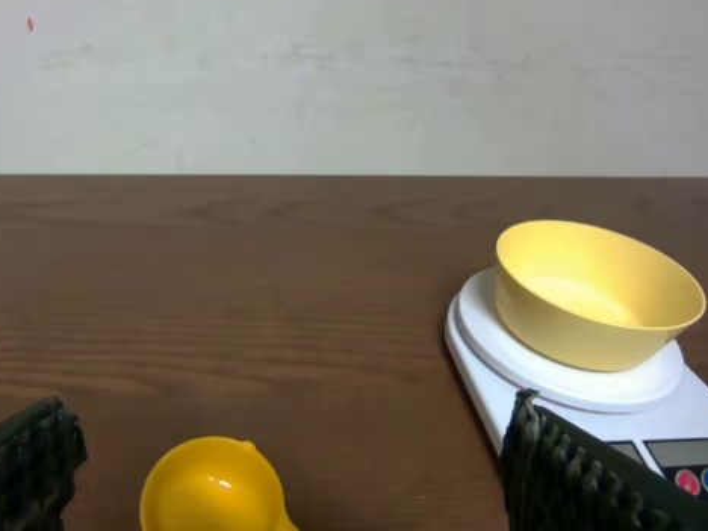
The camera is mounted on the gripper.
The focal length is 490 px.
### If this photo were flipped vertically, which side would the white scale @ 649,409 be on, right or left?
right

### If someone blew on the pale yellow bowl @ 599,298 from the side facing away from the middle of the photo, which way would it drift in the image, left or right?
left

